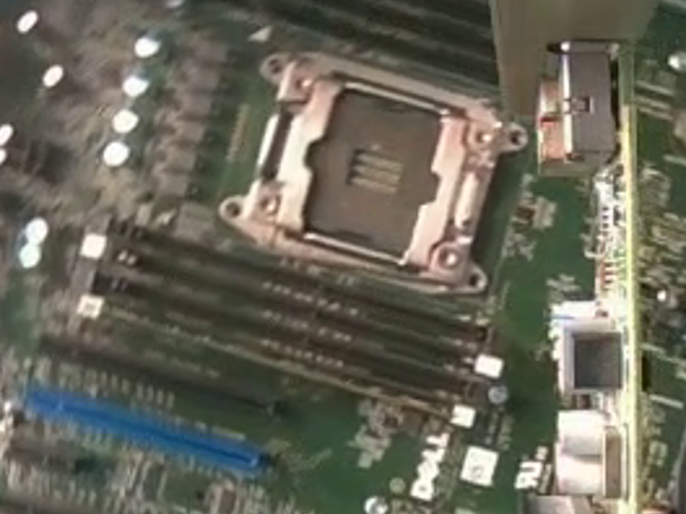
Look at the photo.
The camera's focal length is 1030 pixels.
<question>What depth would a depth sensor at the camera report for the green motherboard at x=224, y=346?</question>
<answer>39.2 centimetres.</answer>
<question>Has pixel x=209, y=48 got more than 83 centimetres of space between it and the camera?</question>
<answer>No.</answer>
<question>How far away from the viewer does pixel x=404, y=214 sit?</question>
<answer>38.9 centimetres.</answer>
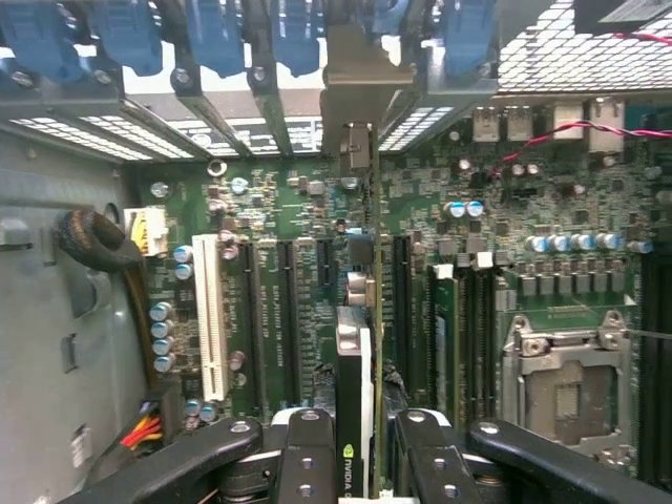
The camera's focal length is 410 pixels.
<question>What depth would a depth sensor at the camera report for pixel x=96, y=137?</question>
<answer>14.8 centimetres.</answer>
<question>Has the motherboard at x=504, y=209 got more than 11 centimetres of space between it and the camera?</question>
<answer>Yes.</answer>
<question>How far away from the viewer does pixel x=453, y=231 sit?</question>
<answer>22.6 centimetres.</answer>
